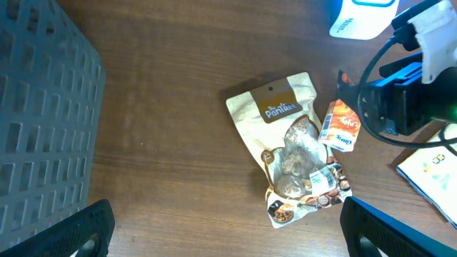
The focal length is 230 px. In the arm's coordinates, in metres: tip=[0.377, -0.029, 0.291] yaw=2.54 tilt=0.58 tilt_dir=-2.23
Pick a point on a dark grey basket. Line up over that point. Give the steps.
Dark grey basket: pixel (53, 75)
Going straight down, the gripper lands at: (221, 170)
Error right in the picture: about -0.190 m
Error up in the picture: about 0.110 m
Picture right, in the arm's axes = (cos(yaw), sin(yaw)) = (cos(2.54), sin(2.54)) = (-0.824, 0.566)
Picture up, in the arm's axes = (-sin(yaw), cos(yaw)) = (-0.566, -0.824)
Move = error right * picture right + error up * picture up = -0.190 * (-0.824, 0.566) + 0.110 * (-0.566, -0.824) = (0.094, -0.198) m
Goal = tip + move = (0.377, -0.029) + (0.094, -0.198) = (0.471, -0.227) m
Length of the move = sqrt(0.094^2 + (-0.198)^2) = 0.219 m
Already lined up (within 0.02 m)? 0.219 >= 0.02, so no
